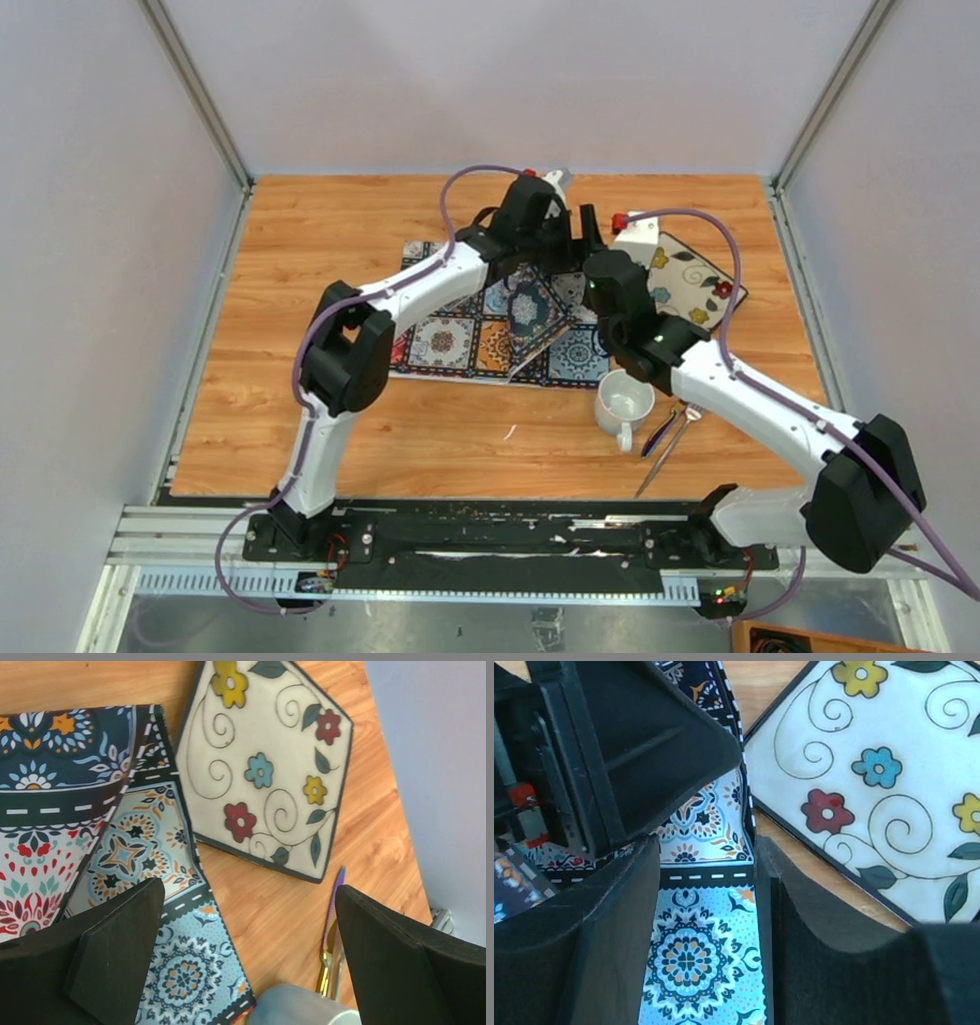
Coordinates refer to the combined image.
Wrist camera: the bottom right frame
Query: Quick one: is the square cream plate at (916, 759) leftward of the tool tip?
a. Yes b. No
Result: b
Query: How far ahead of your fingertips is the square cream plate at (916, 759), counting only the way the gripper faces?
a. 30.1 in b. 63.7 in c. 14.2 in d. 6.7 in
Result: d
